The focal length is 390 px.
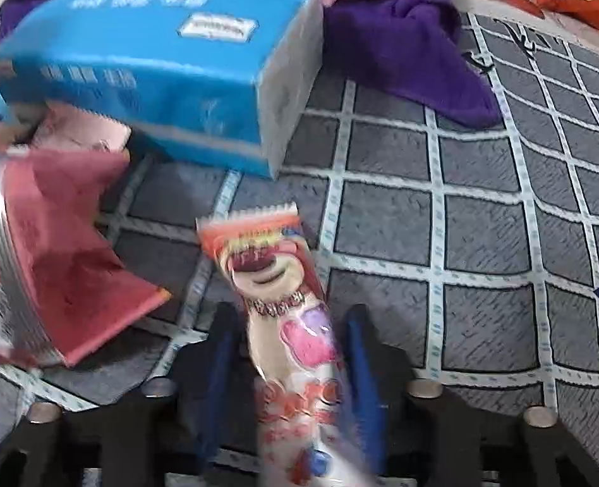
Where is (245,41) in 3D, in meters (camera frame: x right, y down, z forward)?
(-0.018, -0.068, 0.119)

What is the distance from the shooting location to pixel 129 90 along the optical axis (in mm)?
129

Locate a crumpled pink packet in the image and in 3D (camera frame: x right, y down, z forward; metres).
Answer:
(45, 253), at (-0.074, 0.004, 0.097)

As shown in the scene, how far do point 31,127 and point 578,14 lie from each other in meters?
0.50

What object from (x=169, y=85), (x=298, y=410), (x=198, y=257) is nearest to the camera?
(x=298, y=410)

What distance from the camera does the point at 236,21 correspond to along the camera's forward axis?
0.407 feet

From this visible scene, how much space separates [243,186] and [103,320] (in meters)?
0.08

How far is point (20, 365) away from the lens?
0.344ft

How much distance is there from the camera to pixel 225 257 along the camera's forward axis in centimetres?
12.4

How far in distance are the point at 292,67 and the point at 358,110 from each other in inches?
2.09

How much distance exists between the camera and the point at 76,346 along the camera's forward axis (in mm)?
109

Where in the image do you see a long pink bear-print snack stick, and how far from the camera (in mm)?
(291, 329), 105 mm

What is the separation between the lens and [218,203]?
0.15 meters

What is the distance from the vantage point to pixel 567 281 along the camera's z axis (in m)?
0.13

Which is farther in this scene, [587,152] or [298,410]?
[587,152]

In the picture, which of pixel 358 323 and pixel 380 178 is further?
pixel 380 178

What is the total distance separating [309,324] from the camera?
0.11 m

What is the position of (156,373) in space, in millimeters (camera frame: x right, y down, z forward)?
(-45, 42, 114)

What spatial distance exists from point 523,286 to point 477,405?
0.167 ft
